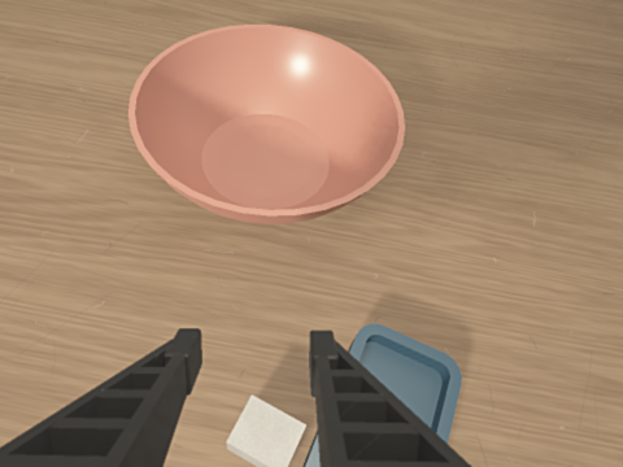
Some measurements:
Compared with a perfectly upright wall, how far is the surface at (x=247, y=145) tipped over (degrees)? 90°
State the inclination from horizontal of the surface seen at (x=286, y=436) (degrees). 0°
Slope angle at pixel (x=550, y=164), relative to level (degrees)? 0°
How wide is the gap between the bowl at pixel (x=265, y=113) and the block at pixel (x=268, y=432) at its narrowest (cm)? 7.0cm
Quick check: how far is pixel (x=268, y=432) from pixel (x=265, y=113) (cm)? 18.1cm
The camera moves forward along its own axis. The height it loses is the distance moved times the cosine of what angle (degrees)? 34°
